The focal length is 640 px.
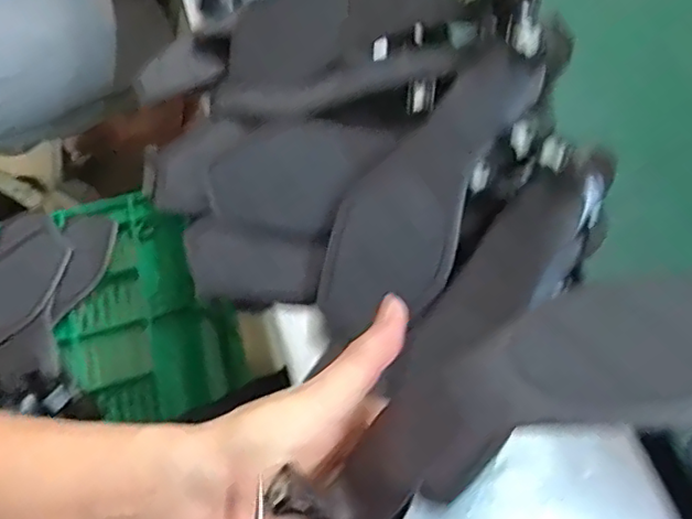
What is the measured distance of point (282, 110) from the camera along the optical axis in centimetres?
45.4

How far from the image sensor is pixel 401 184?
41.2 cm

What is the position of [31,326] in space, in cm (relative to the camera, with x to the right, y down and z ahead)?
(-31.8, 6.8, 64.6)

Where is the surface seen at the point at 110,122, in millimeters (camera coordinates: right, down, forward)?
(-348, -202, 945)

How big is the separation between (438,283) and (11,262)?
0.506m

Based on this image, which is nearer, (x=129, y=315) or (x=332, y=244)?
(x=332, y=244)

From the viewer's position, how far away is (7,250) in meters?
0.691

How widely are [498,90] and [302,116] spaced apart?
13.8cm

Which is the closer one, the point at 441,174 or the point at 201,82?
the point at 441,174

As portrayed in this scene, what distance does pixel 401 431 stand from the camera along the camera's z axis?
0.281 m

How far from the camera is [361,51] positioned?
44.7cm

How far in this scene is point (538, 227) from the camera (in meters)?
0.387

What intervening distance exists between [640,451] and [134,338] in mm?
493

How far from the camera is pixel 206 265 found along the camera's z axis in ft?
1.497

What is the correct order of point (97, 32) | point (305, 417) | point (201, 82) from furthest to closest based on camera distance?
point (97, 32) > point (201, 82) > point (305, 417)

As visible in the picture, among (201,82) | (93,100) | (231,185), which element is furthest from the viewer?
(93,100)

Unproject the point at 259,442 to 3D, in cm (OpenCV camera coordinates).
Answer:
(-3.6, 7.7, 26.8)

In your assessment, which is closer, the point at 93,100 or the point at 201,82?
the point at 201,82

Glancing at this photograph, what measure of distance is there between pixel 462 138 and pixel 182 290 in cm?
40.9

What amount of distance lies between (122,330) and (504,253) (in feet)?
1.451

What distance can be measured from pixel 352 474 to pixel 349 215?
0.617 ft

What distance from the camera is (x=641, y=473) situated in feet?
1.489

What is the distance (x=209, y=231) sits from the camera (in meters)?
0.457
